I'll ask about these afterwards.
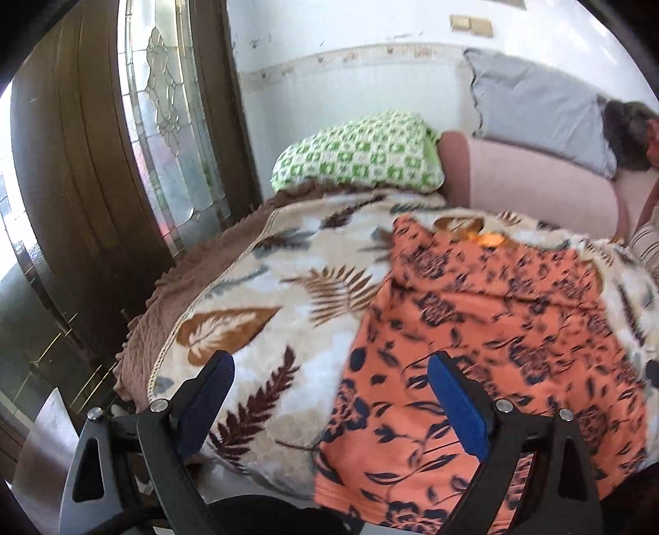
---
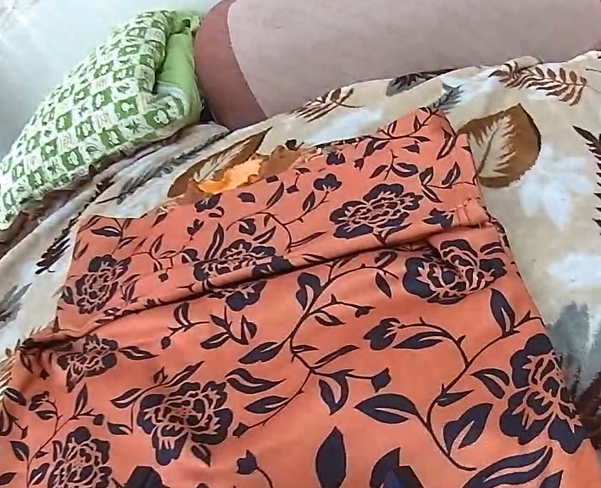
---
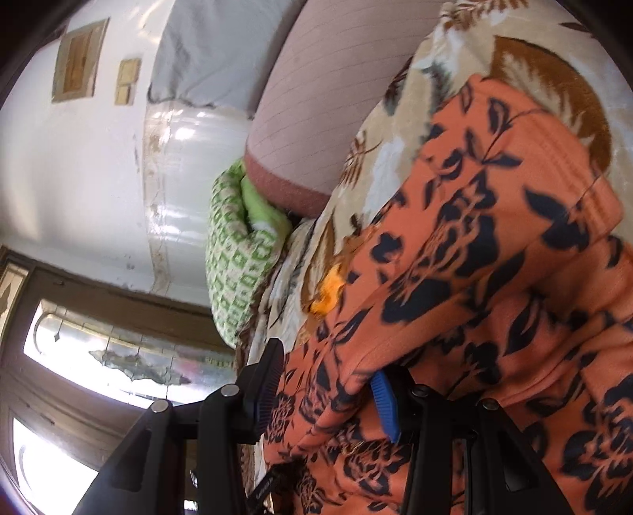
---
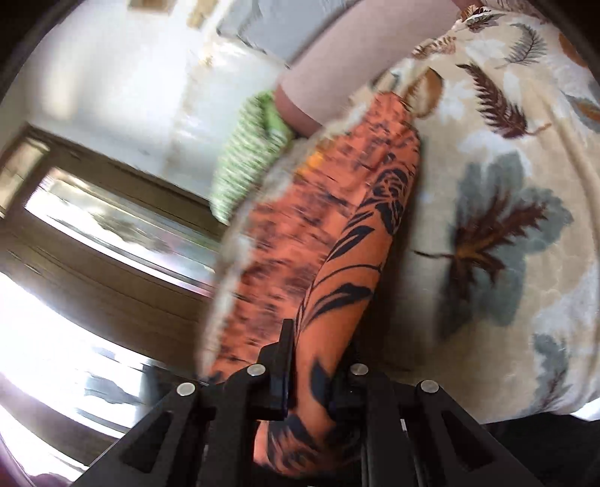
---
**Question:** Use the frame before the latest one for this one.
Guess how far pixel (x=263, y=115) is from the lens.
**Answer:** 397 mm

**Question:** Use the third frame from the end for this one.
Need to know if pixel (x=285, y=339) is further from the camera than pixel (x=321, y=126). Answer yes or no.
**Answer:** no

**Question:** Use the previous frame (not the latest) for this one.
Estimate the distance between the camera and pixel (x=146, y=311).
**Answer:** 1021 mm

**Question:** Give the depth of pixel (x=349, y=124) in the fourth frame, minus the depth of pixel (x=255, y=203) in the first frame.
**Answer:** -715 mm

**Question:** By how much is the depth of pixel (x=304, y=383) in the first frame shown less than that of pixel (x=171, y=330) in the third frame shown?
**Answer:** 768 mm

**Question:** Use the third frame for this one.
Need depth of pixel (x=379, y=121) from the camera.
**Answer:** 282 mm

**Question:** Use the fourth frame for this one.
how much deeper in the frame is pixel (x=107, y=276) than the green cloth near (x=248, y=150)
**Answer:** 181 mm

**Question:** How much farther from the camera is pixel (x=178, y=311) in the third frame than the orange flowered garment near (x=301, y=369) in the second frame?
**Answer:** 845 mm

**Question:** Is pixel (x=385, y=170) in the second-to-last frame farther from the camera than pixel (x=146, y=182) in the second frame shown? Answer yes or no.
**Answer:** no

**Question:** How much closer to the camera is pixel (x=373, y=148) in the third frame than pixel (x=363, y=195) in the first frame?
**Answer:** 340 mm

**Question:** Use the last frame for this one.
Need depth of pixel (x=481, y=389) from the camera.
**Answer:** 107 mm

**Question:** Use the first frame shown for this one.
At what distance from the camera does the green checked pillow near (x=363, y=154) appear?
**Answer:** 632 mm

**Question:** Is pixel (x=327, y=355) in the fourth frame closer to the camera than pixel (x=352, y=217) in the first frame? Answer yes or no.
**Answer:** yes

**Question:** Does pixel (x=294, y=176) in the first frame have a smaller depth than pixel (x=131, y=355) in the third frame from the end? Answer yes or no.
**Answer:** no

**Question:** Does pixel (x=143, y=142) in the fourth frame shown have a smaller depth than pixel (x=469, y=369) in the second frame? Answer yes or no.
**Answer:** no

